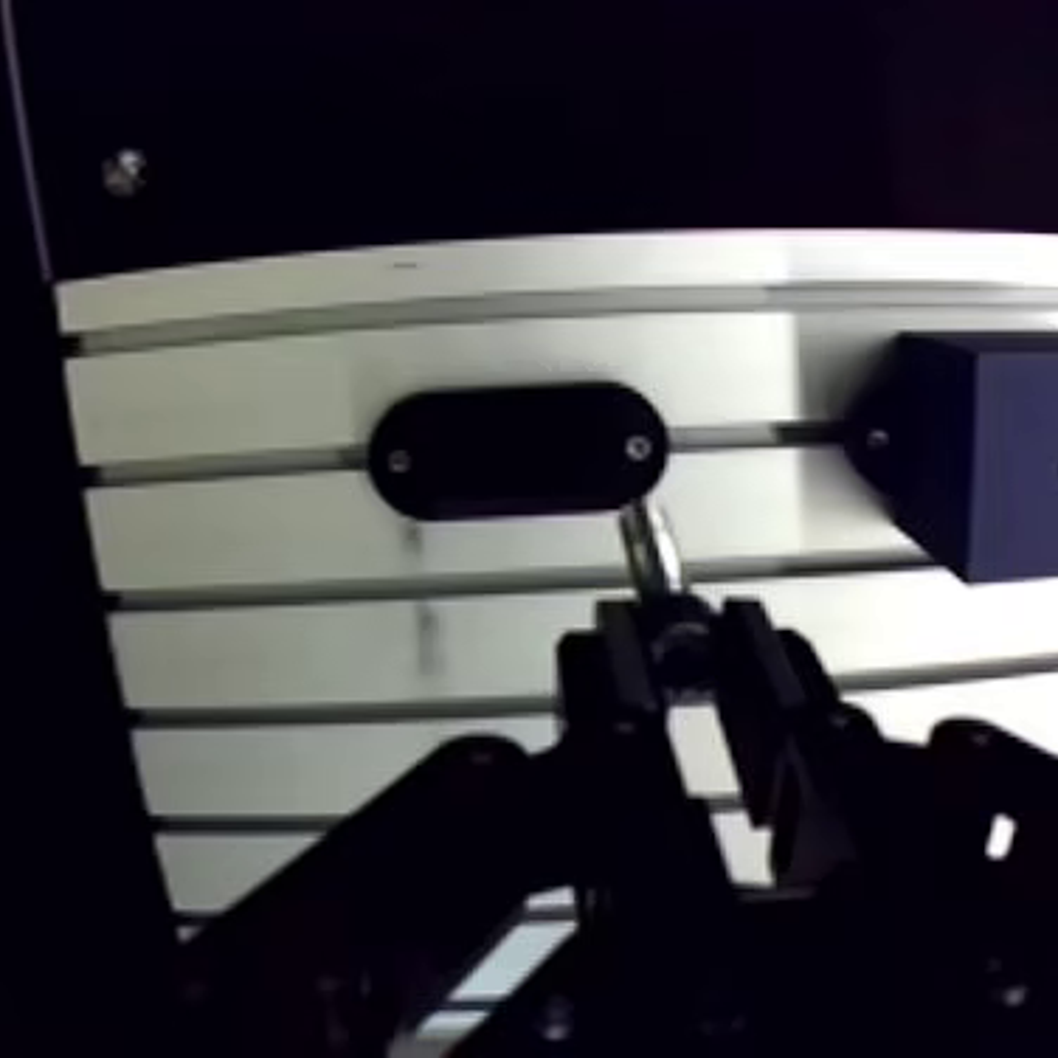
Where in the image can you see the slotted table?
(291, 648)

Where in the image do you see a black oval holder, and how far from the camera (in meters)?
(516, 451), 0.369 m

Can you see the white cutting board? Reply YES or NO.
NO

